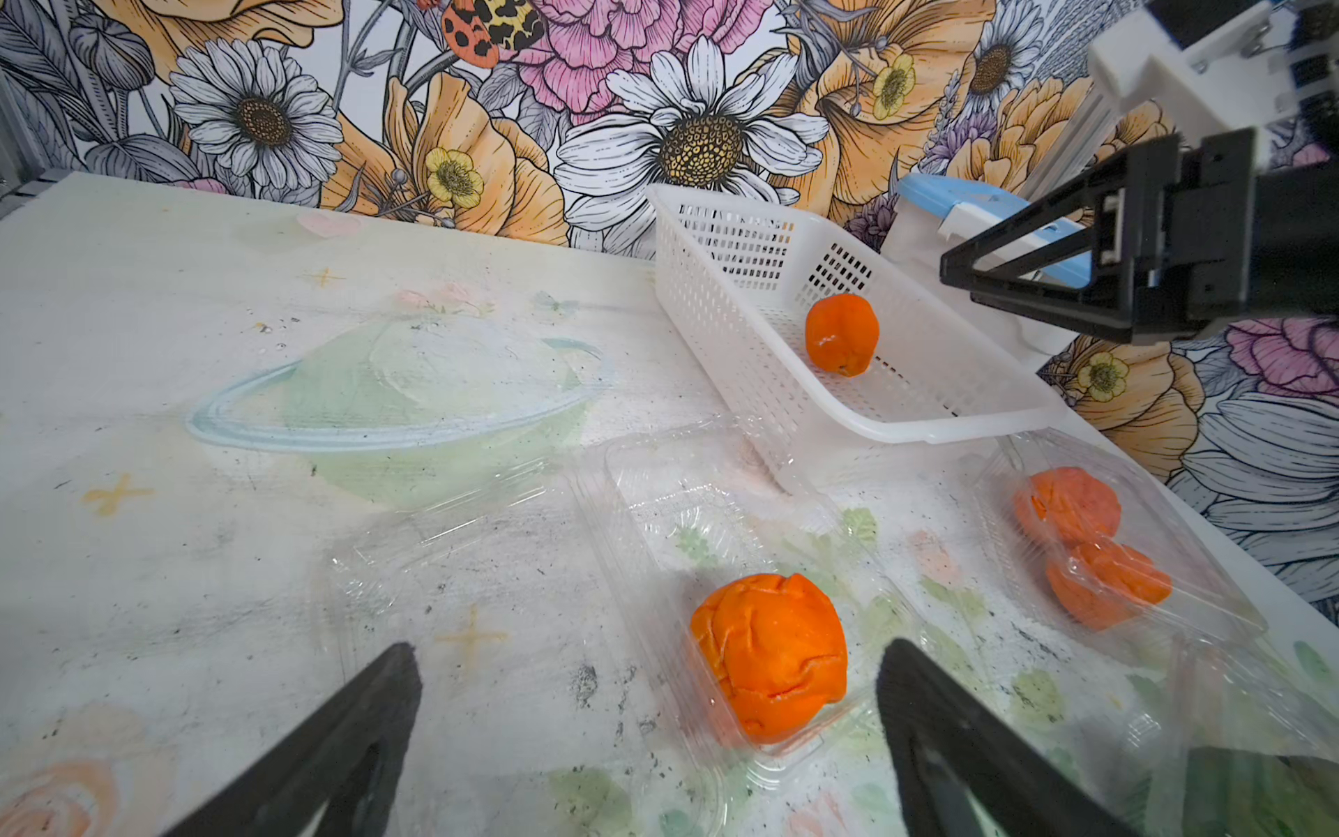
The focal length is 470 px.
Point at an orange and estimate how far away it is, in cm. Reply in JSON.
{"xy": [769, 635], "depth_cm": 20.3}
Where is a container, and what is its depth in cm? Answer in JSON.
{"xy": [750, 259], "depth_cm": 55.3}
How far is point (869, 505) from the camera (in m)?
0.36
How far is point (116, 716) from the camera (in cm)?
16.8
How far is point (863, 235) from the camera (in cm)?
70.4
